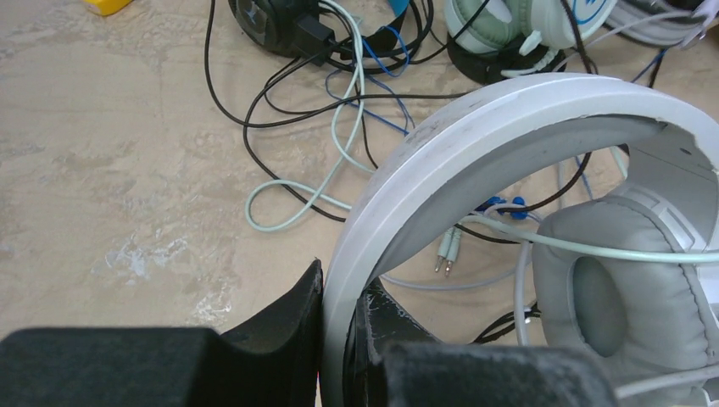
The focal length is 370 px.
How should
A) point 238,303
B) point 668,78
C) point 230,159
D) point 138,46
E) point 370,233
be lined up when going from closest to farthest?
point 370,233 → point 238,303 → point 230,159 → point 138,46 → point 668,78

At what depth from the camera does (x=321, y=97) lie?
39.9 cm

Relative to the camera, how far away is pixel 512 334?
31.6 cm

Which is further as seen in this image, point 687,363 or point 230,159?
point 230,159

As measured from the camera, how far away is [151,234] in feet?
1.056

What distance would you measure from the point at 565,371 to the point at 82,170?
42.1cm

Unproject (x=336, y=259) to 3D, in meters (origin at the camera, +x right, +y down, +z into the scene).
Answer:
(-0.008, 0.015, 0.106)

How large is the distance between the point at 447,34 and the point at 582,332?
38.8 centimetres

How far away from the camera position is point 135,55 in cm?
39.9

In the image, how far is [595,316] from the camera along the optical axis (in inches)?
6.95

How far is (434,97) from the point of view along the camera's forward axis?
1.343 ft

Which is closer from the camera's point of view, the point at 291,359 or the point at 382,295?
the point at 291,359

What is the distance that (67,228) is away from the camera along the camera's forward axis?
0.317 metres

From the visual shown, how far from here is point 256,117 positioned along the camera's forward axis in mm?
381

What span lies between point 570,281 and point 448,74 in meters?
0.312

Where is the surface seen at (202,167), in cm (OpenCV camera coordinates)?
(-15.8, -3.8, 35.2)

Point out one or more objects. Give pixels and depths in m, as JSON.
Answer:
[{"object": "white-grey headphones", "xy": [509, 119], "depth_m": 0.093}]
